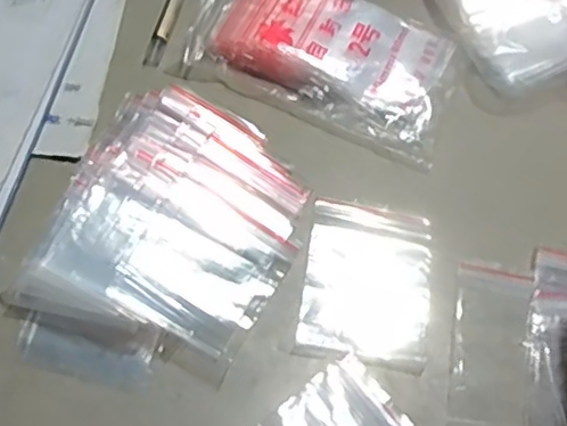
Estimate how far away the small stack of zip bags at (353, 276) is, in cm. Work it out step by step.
Edge pixels: (386, 210), (362, 362)
True size ~ 7.4 cm
Size in pixels = sqrt((386 - 362)**2 + (362 - 210)**2) = 154 px
Focal length ~ 690 px
Distance = focal length * true size / size in pixels = 690 * 7.4 / 154 = 33.2 cm
